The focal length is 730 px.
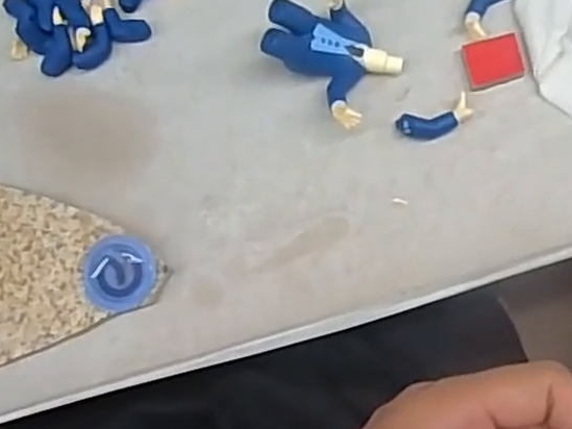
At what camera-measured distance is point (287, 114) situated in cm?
30.7

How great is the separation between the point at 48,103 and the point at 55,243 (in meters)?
0.062

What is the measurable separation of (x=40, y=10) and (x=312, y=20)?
0.117 meters

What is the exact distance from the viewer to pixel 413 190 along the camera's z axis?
0.980 ft

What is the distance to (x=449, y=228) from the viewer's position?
0.295 metres

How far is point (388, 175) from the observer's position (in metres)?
0.300

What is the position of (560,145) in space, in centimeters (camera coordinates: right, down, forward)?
(11.0, -2.8, 29.8)

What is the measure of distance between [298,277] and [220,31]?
0.110 meters

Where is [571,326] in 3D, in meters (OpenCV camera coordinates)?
(0.361, 0.142, 0.942)

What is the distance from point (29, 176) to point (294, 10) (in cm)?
13.1

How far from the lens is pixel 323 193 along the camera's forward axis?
0.301 metres

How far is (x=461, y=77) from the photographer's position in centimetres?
30.5

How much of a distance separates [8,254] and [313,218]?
0.412ft

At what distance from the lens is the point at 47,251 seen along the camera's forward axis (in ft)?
0.970

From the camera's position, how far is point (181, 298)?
11.63 inches

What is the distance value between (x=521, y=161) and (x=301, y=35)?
10.2cm

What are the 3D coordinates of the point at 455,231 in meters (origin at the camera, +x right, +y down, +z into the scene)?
(0.068, 0.007, 0.295)

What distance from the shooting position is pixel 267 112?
1.008 ft
